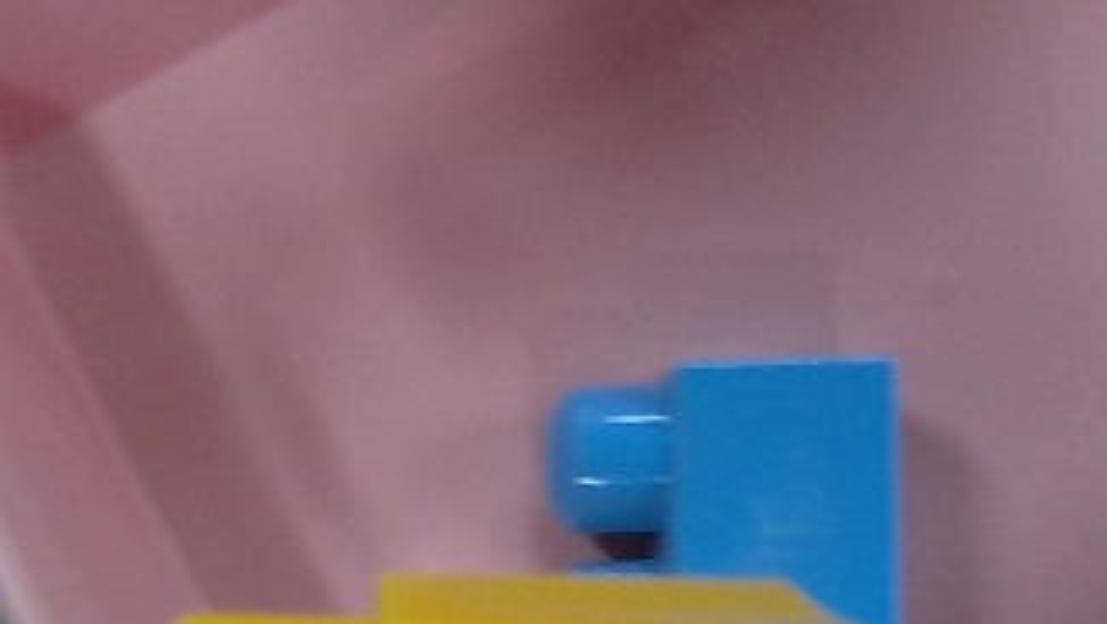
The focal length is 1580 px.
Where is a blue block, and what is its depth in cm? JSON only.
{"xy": [761, 472], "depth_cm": 25.2}
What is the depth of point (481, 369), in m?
0.289
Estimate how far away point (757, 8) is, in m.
0.290
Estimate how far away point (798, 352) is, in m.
0.288
